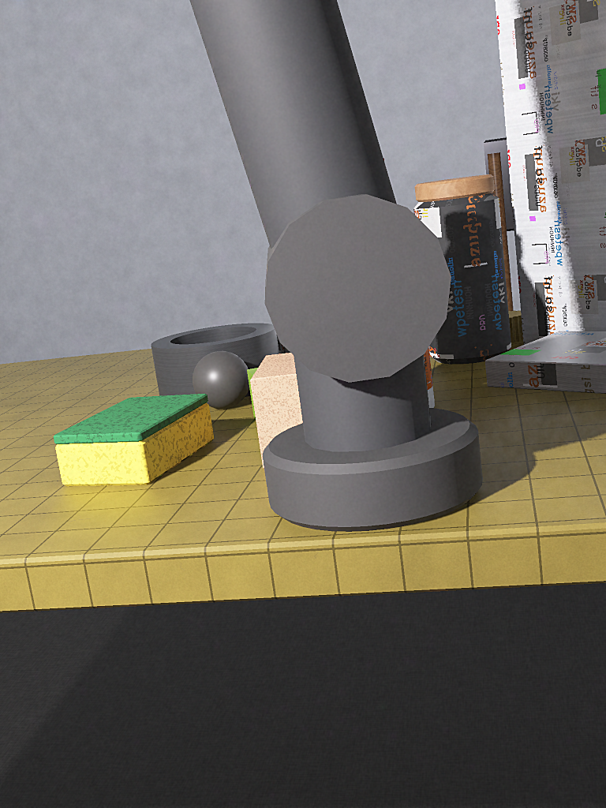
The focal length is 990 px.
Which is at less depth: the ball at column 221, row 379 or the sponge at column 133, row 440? sponge
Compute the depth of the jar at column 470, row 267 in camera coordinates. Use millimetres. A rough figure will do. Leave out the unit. 815
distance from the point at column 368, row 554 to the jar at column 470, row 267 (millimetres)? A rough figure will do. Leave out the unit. 400
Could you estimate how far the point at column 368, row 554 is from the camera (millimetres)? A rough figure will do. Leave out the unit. 477
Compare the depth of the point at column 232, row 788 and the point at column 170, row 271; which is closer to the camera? point at column 232, row 788
